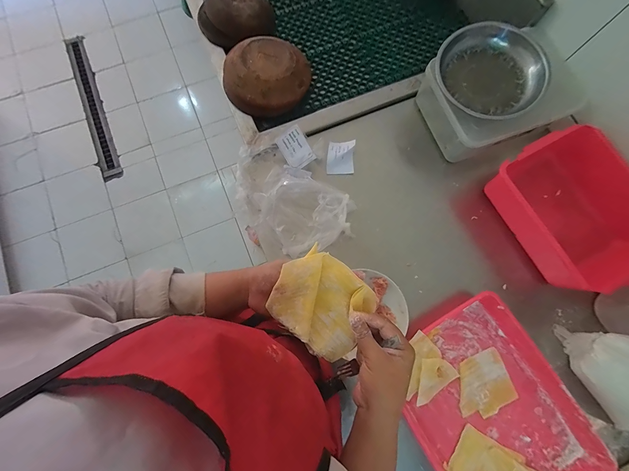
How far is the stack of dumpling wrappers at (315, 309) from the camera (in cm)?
36.6
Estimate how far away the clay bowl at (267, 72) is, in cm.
62.3
